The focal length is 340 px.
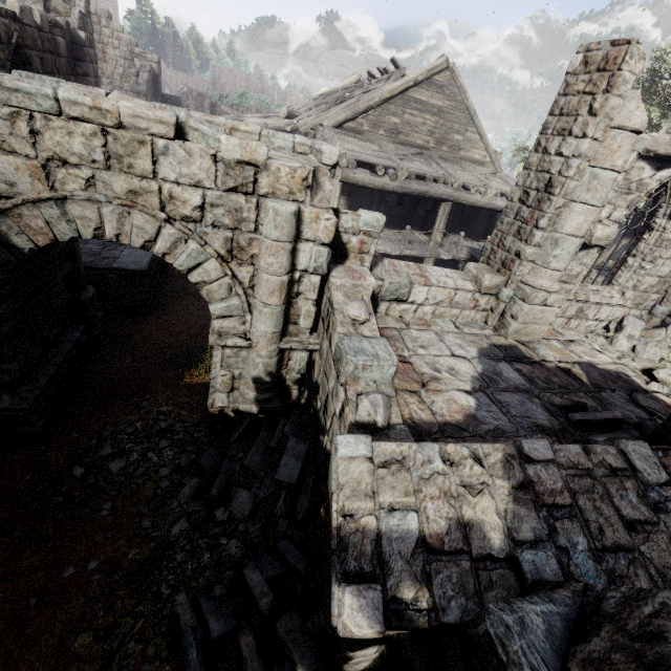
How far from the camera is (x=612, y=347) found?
27.8 ft

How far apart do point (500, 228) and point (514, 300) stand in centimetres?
176

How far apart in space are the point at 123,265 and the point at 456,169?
12573 mm

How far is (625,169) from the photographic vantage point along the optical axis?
6.52 meters

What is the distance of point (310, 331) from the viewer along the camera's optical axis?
624cm

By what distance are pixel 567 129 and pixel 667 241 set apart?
443 centimetres

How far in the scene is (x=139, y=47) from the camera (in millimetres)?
21375

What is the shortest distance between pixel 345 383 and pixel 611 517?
2874 millimetres

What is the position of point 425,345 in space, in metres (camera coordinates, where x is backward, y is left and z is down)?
(-6.69, -1.79, 0.20)

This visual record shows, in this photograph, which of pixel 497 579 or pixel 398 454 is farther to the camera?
pixel 398 454

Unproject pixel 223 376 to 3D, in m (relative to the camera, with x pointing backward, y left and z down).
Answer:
(-6.03, 2.01, 0.74)

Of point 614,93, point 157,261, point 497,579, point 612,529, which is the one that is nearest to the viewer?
point 497,579

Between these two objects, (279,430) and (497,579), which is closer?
(497,579)

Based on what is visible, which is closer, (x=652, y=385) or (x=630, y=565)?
(x=630, y=565)

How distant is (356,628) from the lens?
85.5 inches

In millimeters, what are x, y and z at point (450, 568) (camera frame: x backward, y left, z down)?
(-2438, -834, 1695)

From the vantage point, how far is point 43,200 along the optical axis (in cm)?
406

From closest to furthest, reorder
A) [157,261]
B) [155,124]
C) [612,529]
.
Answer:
[612,529] → [155,124] → [157,261]

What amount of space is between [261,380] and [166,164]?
3.52 m

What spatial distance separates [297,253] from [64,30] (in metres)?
10.5

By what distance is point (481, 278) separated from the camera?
760 cm

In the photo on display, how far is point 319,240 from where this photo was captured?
501cm

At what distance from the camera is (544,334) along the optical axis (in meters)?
8.46
